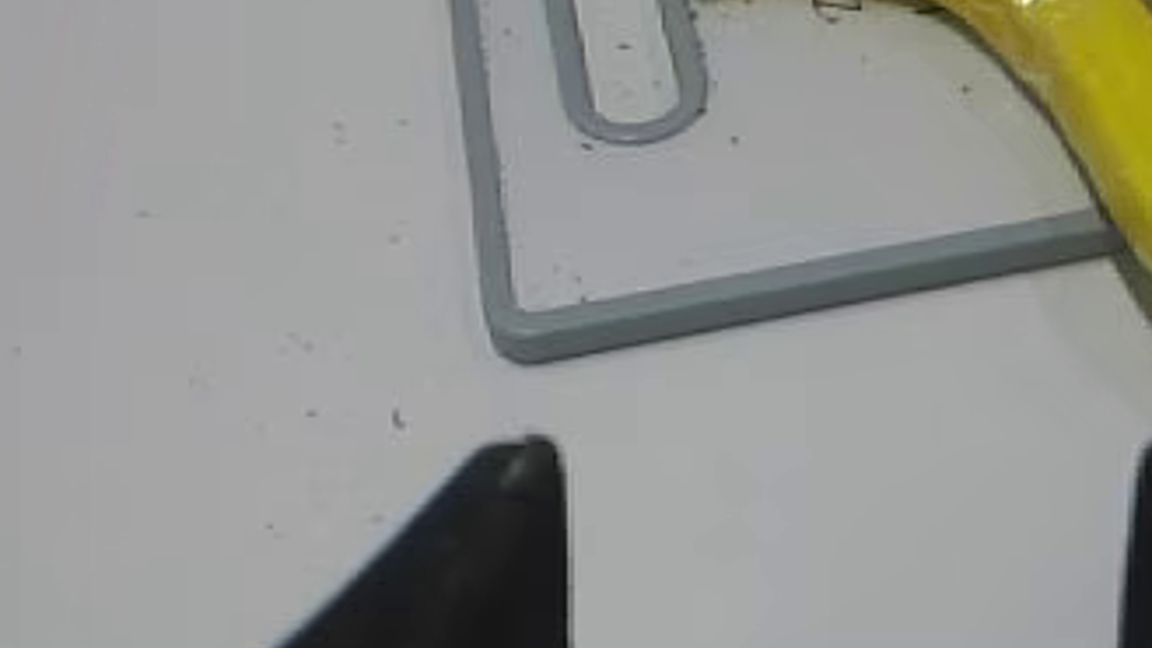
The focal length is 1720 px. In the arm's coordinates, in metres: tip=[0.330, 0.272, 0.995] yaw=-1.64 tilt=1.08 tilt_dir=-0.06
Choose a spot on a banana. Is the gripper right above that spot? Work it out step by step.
Banana: pixel (1069, 43)
Spot straight below the gripper: below the image
Gap right in the image ≈ 0.059 m
Gap up in the image ≈ 0.256 m
Image right, in the arm's axes = (cos(yaw), sin(yaw)) = (cos(-1.64), sin(-1.64)) = (-0.069, -0.998)
Image up, in the arm's axes = (-sin(yaw), cos(yaw)) = (0.998, -0.069)
Move = gap right × image right + gap up × image up = 0.059 × (-0.069, -0.998) + 0.256 × (0.998, -0.069) = (0.251, -0.077) m
Goal = tip + move = (0.330, 0.272) + (0.251, -0.077) = (0.581, 0.195) m
Length of the move = √(0.251² + (-0.077)²) = 0.263 m
Lined up (within 0.02 m)? 0.263 ≥ 0.02, so no
